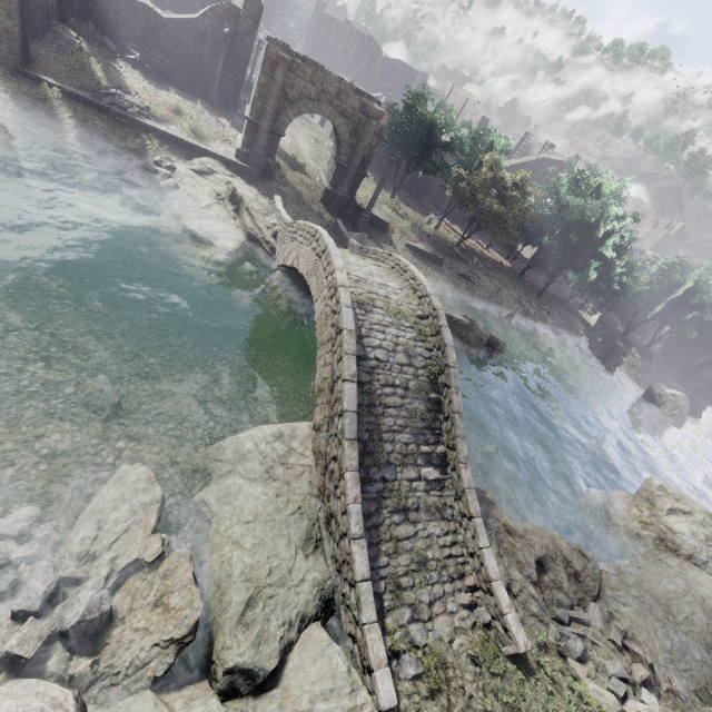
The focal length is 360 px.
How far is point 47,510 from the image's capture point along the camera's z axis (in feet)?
23.1

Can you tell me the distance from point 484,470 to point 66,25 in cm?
3450

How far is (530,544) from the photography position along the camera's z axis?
10.8m

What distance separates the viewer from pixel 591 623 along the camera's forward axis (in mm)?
10039

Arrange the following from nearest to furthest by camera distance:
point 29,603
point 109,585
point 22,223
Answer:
1. point 29,603
2. point 109,585
3. point 22,223

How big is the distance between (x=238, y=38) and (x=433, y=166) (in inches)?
676

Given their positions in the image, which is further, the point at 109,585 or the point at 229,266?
the point at 229,266

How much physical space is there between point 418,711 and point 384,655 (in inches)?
50.4

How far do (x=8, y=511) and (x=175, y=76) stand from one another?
2812cm

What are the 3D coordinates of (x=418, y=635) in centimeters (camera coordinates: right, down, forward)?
(137, 608, 774)

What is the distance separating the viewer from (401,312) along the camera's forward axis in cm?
1208

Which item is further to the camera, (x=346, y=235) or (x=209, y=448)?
(x=346, y=235)

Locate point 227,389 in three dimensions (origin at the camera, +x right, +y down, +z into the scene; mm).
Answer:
(-4247, 1121, 11766)

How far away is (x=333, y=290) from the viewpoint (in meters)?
10.6

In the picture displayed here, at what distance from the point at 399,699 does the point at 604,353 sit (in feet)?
155

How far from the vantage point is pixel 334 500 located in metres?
8.59

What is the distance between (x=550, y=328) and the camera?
36.2 metres

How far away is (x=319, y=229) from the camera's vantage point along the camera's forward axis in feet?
40.8

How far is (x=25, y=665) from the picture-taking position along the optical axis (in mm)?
4969

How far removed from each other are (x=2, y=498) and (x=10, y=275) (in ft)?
25.9

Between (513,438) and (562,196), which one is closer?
(513,438)

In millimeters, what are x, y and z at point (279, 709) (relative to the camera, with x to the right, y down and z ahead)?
(-1203, 5577, 5621)

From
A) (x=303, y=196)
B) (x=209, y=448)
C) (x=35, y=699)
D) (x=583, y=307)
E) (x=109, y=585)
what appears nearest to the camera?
(x=35, y=699)
